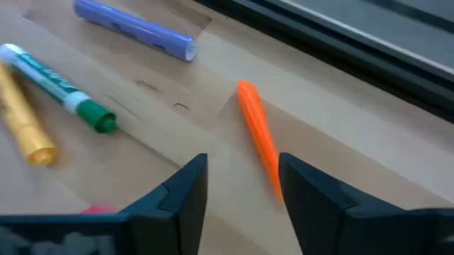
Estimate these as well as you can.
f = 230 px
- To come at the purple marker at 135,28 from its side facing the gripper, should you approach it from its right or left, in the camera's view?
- right
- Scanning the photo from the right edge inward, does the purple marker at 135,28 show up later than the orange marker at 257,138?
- yes
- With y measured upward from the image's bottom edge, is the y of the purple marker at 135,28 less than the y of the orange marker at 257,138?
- no
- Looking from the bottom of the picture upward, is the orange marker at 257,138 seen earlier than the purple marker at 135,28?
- yes
